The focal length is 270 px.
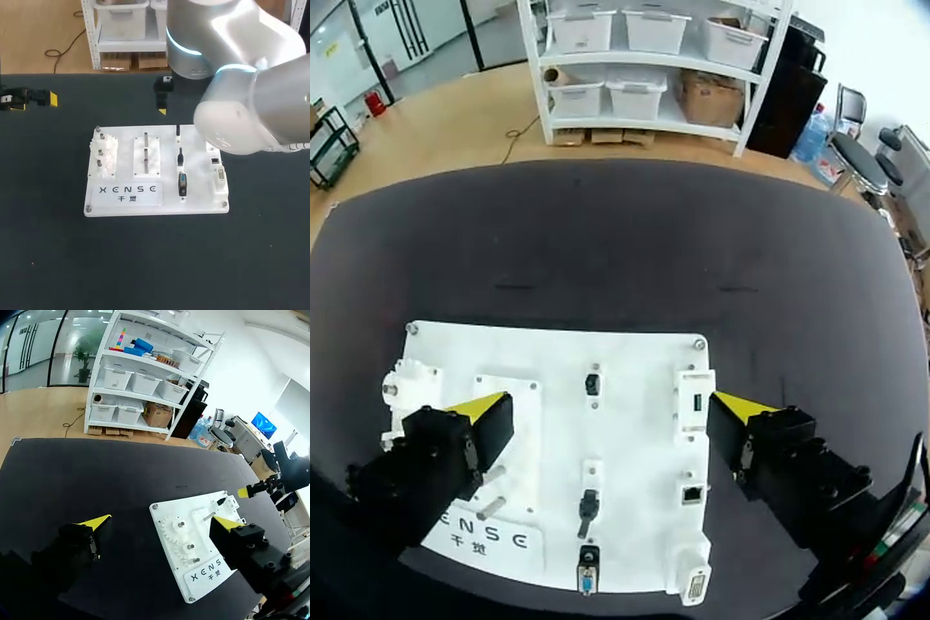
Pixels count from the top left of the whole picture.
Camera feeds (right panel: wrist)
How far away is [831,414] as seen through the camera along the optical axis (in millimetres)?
209

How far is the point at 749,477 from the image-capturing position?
6.8cm

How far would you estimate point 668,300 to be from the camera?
0.247m

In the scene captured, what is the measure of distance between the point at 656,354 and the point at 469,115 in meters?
2.160

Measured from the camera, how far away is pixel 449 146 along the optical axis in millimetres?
1267

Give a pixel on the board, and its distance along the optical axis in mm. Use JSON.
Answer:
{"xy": [639, 361], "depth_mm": 221}

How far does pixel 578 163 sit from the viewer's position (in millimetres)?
304

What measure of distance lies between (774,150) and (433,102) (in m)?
2.835

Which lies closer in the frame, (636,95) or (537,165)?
(537,165)

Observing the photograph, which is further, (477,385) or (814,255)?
(814,255)

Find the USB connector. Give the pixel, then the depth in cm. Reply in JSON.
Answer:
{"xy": [593, 383], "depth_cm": 19.5}

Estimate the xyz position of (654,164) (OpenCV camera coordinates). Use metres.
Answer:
(0.043, -0.181, 0.306)

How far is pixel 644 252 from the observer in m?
0.263

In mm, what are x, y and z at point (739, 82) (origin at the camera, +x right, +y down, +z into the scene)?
(591, -1121, 896)

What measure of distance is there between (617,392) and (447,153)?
5.970 ft

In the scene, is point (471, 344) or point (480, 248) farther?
point (480, 248)

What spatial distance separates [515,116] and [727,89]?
127.3 cm

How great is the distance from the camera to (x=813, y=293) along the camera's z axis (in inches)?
9.96

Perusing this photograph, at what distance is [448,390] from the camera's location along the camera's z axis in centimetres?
20.6
